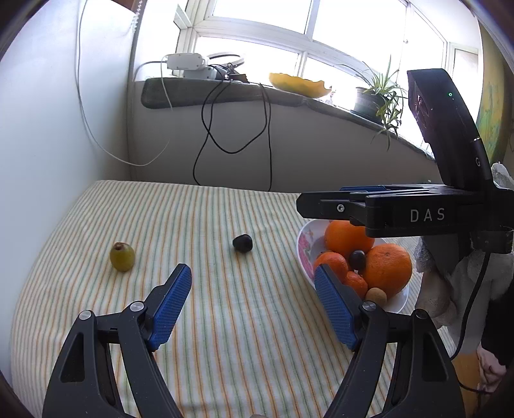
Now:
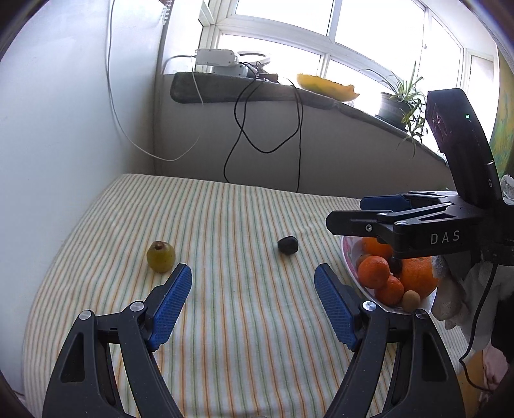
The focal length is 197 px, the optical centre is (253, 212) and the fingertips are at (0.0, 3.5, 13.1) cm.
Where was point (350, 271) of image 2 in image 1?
[304, 270]
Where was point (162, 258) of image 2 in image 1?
[122, 258]
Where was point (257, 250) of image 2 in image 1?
[212, 249]
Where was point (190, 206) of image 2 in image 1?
[154, 209]
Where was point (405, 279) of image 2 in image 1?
[369, 275]
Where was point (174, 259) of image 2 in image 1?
[134, 258]
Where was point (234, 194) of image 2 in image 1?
[196, 195]
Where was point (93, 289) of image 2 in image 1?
[65, 288]
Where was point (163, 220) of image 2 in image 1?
[128, 223]
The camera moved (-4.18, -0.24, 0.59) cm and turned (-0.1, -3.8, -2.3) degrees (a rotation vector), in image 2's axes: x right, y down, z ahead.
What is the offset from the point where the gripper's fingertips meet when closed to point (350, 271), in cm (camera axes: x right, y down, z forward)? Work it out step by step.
Match in image 1: (304, 270)
Lens distortion: too large to triangulate
Depth ~ 19.0 cm
Right of the camera ~ 10.7 cm
Down from the camera ~ 6.4 cm
From the fingertips = (right, down, depth) - fingertips = (10.7, 6.4, 19.0) - (0.0, 3.5, 13.1) = (10.7, 2.9, 5.9) cm
Between the fingers? no
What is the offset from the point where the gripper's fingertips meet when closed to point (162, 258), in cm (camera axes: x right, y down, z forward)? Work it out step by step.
Match in image 1: (122, 258)
Lens distortion: too large to triangulate
Depth ~ 18.0 cm
Right of the camera ~ -9.2 cm
Down from the camera ~ 4.6 cm
From the fingertips = (right, down, depth) - fingertips = (-9.2, 4.6, 18.0) - (0.0, 3.5, 13.1) = (-9.2, 1.1, 4.9) cm
Between the fingers? no
